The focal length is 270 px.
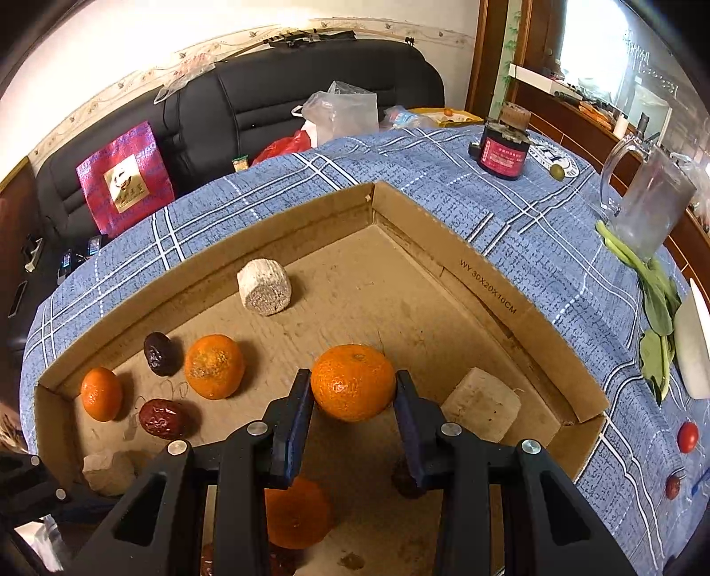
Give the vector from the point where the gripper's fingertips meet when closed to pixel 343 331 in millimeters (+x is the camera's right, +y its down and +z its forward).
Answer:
(-5, -22, 21)

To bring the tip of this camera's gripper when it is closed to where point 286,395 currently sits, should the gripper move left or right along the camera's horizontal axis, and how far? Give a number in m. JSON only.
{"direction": "left", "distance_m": 0.034}

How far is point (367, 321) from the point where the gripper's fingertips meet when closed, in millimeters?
37

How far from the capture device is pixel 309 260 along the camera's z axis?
0.179 m

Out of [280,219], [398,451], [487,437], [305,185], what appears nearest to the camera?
[487,437]

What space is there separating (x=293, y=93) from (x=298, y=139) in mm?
383

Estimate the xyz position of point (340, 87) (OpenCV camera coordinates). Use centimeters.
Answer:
(-3.2, -63.7, 60.5)

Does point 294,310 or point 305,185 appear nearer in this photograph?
point 294,310

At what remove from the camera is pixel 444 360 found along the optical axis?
0.140 m

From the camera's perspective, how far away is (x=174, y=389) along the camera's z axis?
12.8cm

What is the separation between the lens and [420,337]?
0.484 feet

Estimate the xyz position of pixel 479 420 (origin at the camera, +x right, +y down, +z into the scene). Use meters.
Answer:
(0.053, 0.048, 0.097)

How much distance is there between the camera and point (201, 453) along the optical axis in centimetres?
6.7

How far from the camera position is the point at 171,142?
0.656 meters

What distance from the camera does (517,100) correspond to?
696mm

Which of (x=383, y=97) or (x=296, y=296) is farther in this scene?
(x=383, y=97)

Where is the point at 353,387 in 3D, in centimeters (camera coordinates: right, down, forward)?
(0.1, 3.2, 10.1)

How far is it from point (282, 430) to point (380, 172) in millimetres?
216

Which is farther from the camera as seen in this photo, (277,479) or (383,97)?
(383,97)

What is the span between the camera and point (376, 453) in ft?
0.375

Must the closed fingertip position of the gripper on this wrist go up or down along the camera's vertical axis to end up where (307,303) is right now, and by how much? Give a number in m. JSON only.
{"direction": "up", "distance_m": 0.038}

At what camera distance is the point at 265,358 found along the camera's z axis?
0.459 ft

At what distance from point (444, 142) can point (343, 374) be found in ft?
1.025

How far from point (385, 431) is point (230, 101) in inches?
40.09

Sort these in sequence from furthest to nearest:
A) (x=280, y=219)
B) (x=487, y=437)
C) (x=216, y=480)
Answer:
1. (x=280, y=219)
2. (x=487, y=437)
3. (x=216, y=480)

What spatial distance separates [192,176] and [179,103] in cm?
28.8

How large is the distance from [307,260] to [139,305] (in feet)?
0.376
